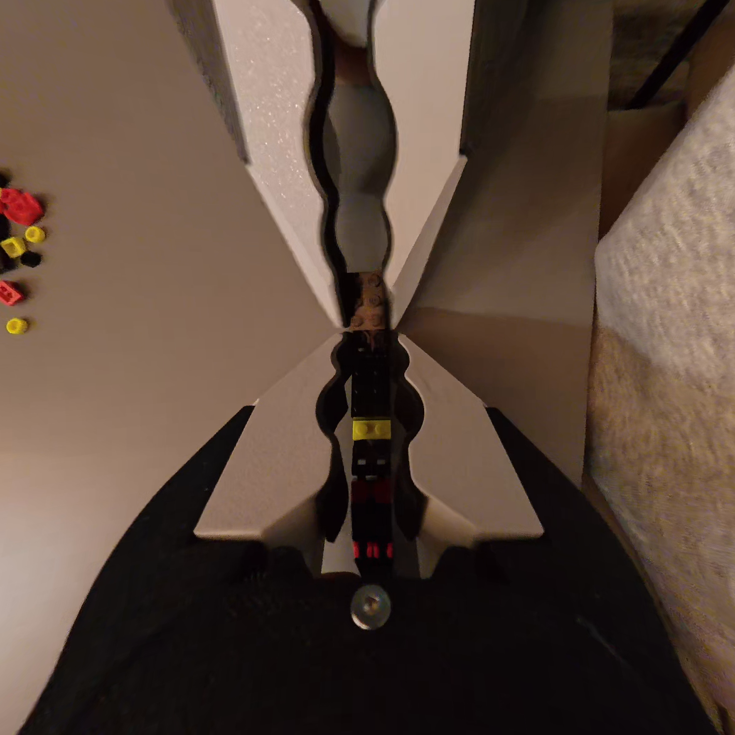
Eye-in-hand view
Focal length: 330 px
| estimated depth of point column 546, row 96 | 16.3 cm |
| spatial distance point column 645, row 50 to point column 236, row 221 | 134.2 cm |
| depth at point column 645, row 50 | 90.6 cm |
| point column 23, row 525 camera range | 15.9 cm |
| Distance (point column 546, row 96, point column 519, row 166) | 3.8 cm |
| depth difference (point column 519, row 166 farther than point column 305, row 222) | 4.5 cm |
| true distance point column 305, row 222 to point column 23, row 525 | 19.1 cm |
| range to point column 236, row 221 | 17.0 cm |
